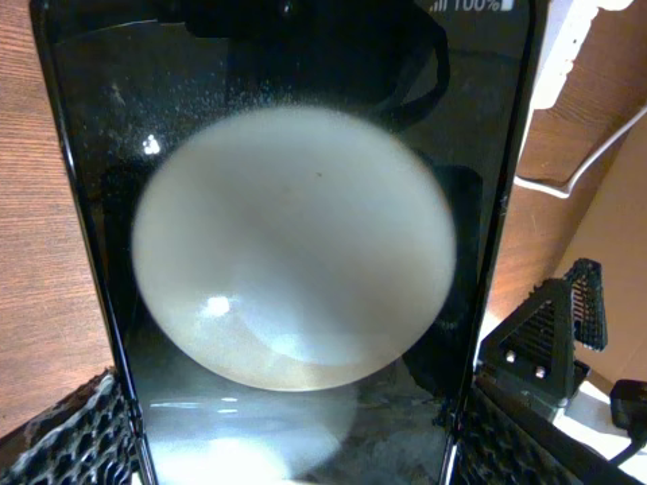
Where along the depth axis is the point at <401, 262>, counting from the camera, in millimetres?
83 mm, roughly.

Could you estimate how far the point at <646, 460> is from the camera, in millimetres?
Close to 309 mm.

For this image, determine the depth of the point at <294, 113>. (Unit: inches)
3 in from the camera.

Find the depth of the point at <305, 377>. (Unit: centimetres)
Around 9 cm.

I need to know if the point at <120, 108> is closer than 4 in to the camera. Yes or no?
yes

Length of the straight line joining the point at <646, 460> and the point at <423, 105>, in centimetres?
Roughly 36 cm in a straight line.

